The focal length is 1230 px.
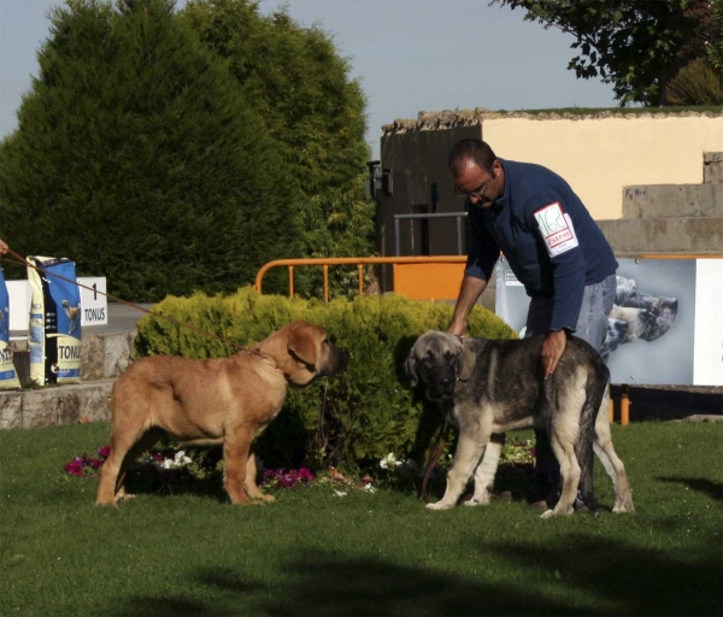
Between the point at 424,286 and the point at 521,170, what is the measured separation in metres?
6.53

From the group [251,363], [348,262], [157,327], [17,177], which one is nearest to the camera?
[251,363]

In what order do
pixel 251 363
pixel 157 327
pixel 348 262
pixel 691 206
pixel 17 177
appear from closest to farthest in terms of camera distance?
1. pixel 251 363
2. pixel 157 327
3. pixel 348 262
4. pixel 691 206
5. pixel 17 177

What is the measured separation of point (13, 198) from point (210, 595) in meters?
16.5

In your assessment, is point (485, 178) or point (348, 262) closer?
point (485, 178)

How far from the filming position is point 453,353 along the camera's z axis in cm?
737

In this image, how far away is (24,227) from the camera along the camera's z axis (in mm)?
20969

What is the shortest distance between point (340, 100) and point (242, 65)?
2.55 meters

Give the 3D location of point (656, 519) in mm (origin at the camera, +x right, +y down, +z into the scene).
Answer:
(1696, 1217, 7059)

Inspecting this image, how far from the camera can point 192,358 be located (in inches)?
340

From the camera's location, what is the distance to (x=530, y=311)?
24.9ft

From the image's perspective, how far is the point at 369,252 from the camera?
30.0 metres

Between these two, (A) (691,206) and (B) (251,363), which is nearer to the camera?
(B) (251,363)

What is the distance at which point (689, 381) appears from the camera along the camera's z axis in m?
12.1

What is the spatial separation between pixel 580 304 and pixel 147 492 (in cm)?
380

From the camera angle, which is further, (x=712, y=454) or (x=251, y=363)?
(x=712, y=454)

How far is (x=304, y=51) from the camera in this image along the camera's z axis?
100 ft

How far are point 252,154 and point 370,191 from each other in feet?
22.9

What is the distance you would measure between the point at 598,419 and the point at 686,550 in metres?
1.25

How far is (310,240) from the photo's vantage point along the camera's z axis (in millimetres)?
28609

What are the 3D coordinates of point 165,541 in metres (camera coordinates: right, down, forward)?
(-1.11, 1.33, 6.97)

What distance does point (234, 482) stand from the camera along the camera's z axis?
26.2 feet

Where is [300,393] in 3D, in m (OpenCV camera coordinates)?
(-0.45, 0.62, 8.98)
